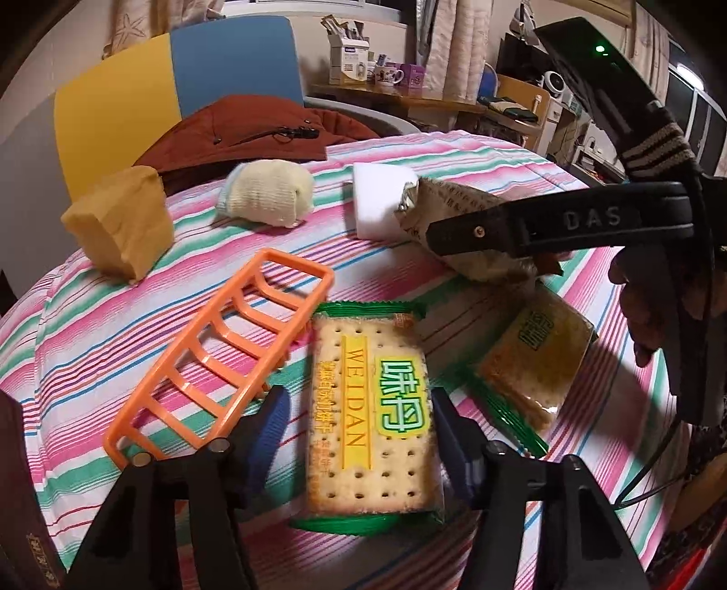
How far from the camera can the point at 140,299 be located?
15.0 centimetres

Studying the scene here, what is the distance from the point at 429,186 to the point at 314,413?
0.138 m

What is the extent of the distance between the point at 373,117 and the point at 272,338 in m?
0.604

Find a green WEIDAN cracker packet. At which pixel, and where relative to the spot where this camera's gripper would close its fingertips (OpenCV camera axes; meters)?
(370, 427), offset (0.005, 0.007, -0.032)

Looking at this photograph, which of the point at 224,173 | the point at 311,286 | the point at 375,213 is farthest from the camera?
the point at 224,173

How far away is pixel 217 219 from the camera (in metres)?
0.210

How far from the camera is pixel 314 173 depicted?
0.268m

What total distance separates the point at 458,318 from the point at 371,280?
5.8 cm

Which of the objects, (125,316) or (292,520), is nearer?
(292,520)

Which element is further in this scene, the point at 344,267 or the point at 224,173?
the point at 224,173

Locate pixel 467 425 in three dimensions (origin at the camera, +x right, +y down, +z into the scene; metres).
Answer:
(0.039, 0.038, 0.088)

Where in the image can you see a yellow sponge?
[118, 223]

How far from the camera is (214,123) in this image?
0.258m

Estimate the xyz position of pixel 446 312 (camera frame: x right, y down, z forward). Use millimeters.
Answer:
(53, -3, 160)

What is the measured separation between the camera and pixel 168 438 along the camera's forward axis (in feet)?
0.330

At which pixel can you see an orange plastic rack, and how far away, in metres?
[218, 359], 0.131 metres

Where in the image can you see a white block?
(377,200)

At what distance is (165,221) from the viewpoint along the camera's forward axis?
0.168 m

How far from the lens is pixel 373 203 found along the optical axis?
0.652 ft

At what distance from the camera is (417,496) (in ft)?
0.271

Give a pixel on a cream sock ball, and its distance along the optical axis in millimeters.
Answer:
(268,195), 180 millimeters

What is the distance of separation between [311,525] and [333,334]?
8.4cm
